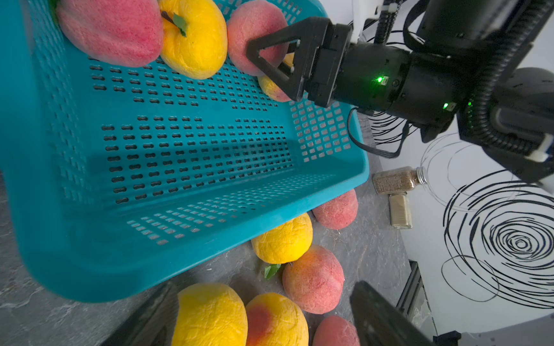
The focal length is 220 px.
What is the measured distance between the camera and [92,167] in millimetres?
171

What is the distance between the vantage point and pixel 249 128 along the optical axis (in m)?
0.31

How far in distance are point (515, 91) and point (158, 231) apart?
27.7cm

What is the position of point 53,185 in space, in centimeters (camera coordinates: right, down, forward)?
(-9.6, 0.5, 8.6)

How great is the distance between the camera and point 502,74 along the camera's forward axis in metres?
0.17

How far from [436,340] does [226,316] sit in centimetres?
49.0

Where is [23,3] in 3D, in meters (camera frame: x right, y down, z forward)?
(-0.118, -0.074, 0.091)

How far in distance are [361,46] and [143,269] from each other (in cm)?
23.4

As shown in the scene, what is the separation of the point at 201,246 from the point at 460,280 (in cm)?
82.4

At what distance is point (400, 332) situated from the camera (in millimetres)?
68

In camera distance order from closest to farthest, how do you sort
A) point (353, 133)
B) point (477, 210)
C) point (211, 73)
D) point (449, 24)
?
point (449, 24) → point (211, 73) → point (353, 133) → point (477, 210)

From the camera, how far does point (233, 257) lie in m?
0.26

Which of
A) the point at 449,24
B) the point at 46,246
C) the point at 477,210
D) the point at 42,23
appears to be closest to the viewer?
the point at 46,246

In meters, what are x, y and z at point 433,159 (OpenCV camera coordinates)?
(0.451, -0.038, 0.653)

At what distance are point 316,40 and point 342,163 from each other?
7.15 inches

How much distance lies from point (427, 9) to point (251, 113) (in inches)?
8.49

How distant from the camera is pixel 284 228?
0.24 m

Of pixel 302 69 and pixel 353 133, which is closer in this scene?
pixel 302 69

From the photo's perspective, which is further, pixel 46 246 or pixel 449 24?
pixel 449 24

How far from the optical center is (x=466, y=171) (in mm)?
612

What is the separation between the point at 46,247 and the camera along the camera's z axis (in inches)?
3.16

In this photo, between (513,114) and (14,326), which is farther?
(513,114)

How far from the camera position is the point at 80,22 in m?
0.15
